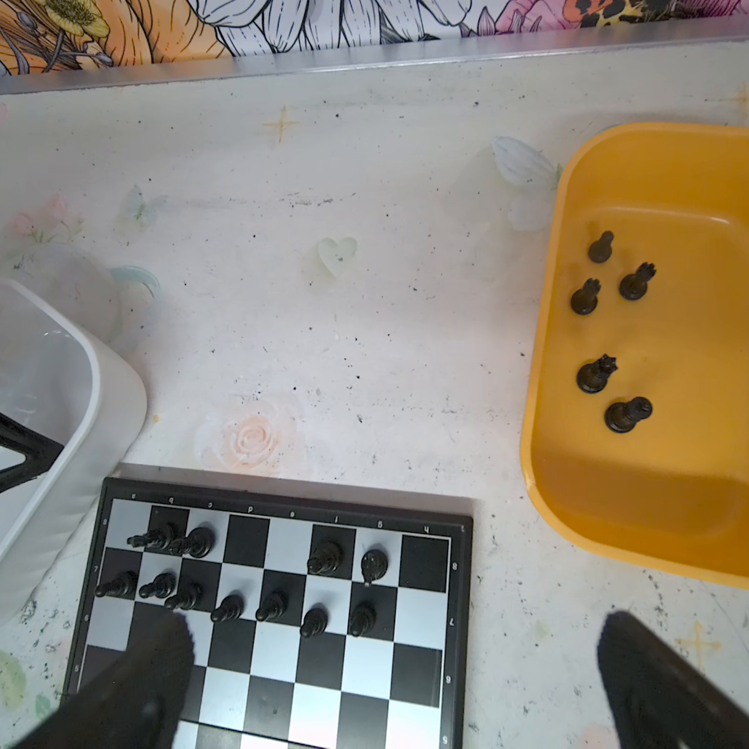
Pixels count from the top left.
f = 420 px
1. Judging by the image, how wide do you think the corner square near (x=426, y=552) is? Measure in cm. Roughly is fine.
3 centimetres
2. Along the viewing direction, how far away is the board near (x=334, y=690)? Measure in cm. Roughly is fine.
27 centimetres
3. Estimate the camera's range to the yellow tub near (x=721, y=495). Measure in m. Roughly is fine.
0.27 metres
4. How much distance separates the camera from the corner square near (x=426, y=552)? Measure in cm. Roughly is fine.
28 centimetres
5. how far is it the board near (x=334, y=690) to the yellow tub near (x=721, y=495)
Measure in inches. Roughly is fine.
11 inches
